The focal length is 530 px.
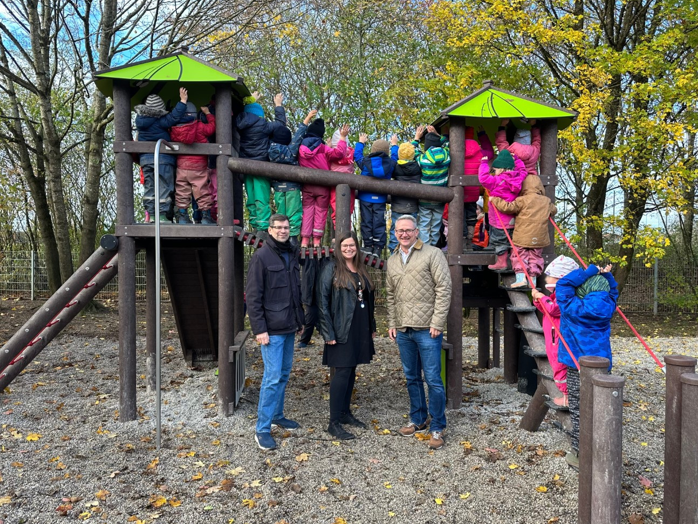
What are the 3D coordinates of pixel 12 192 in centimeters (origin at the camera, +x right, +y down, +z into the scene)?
(-831, -172, 1306)

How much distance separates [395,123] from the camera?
1345 centimetres

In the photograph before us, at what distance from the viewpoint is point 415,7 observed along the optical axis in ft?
45.9

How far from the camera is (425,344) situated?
15.8ft

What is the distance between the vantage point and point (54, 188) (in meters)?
11.2

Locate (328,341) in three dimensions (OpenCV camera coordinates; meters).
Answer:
(-0.19, 0.72, 4.83)

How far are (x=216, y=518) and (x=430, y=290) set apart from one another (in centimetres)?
254

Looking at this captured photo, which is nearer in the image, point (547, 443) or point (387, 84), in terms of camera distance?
point (547, 443)

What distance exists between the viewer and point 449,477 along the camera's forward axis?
13.8ft

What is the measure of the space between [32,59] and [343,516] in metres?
11.3

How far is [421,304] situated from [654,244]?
8.05 meters

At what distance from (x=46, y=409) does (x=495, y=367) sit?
6.14 m

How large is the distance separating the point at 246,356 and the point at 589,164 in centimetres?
795

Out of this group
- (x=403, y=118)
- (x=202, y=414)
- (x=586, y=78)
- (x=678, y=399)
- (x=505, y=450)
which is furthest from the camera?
(x=403, y=118)

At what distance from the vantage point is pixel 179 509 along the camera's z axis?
144 inches

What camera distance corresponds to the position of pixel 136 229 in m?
5.48

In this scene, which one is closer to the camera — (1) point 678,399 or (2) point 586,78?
(1) point 678,399

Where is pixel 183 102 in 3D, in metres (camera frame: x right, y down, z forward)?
(-1.65, -1.59, 5.31)

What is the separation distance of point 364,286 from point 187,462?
7.10ft

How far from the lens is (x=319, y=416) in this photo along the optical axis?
5.69 meters

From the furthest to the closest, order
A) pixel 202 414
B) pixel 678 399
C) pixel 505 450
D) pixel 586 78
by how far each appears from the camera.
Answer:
1. pixel 586 78
2. pixel 202 414
3. pixel 505 450
4. pixel 678 399

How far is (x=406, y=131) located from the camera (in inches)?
532

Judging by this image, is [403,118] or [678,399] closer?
[678,399]
